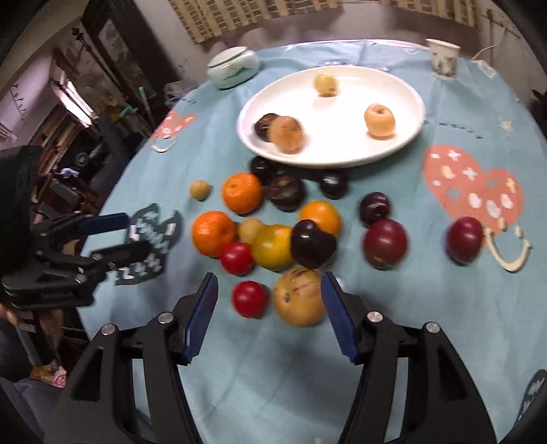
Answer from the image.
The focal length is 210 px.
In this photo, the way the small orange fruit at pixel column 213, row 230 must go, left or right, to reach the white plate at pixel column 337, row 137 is right.
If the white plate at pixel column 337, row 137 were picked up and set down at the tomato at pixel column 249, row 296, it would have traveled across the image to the left.
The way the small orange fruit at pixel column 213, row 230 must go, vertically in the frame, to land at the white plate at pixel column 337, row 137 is up.
